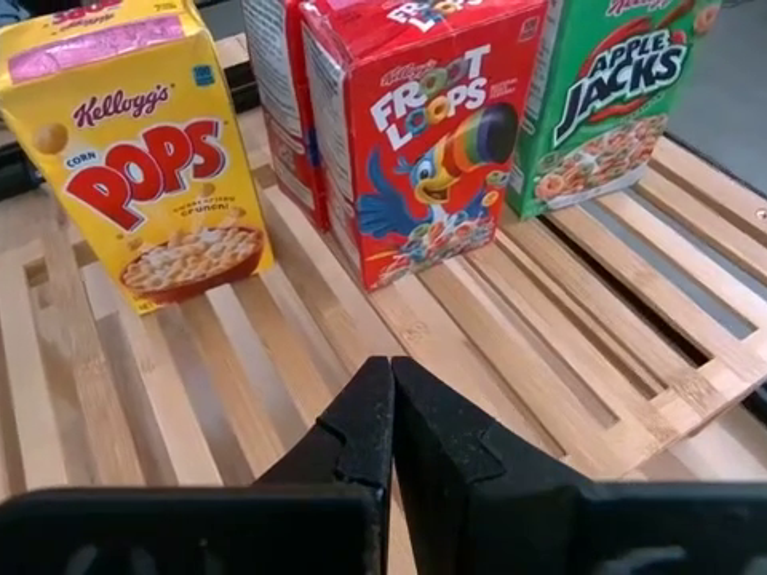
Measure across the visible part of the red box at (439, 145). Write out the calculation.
True span ≈ 7.9 cm
Opposite edges: (318, 145), (515, 145)
Span in the image = 515 − 318 = 197 px
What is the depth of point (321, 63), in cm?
17.0
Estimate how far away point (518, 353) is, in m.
0.225
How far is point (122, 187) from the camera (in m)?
0.198
